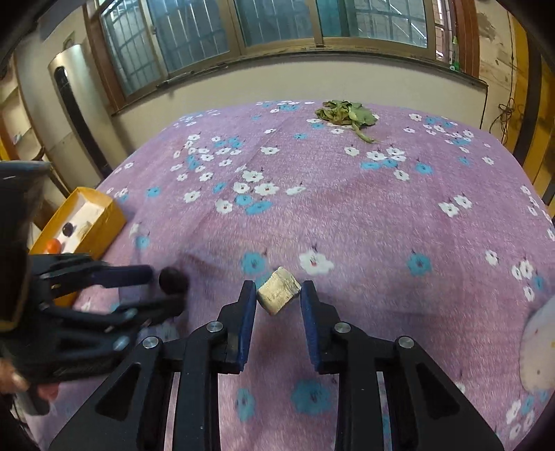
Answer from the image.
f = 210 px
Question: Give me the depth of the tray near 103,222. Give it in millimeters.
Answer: Approximately 213mm

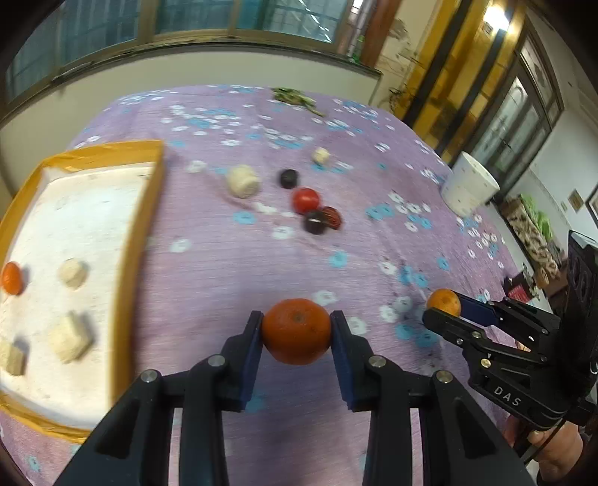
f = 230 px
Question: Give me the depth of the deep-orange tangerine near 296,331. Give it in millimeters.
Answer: Approximately 98mm

